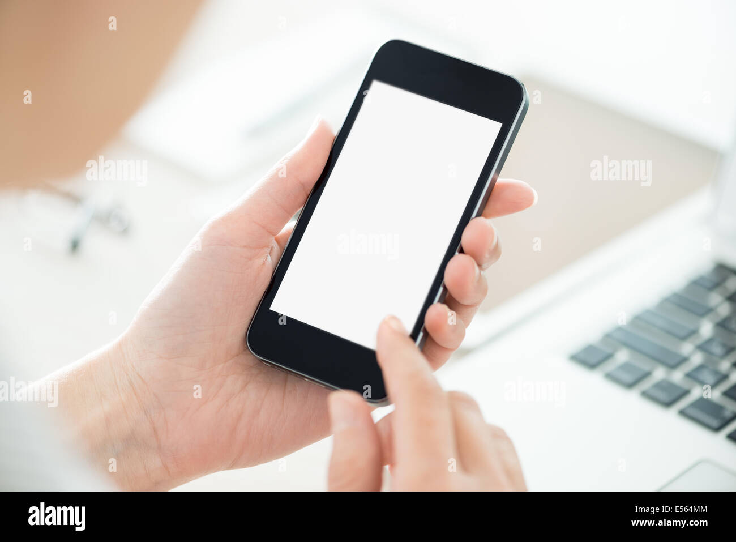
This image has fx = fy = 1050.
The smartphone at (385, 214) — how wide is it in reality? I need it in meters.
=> About 0.054 meters
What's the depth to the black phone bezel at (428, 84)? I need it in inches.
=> About 14.6 inches
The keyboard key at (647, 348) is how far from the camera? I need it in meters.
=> About 0.421 meters
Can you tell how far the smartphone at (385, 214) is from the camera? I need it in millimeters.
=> About 368 millimeters
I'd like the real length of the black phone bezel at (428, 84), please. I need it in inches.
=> About 4.8 inches
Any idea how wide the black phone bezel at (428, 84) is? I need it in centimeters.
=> About 5.3 centimeters
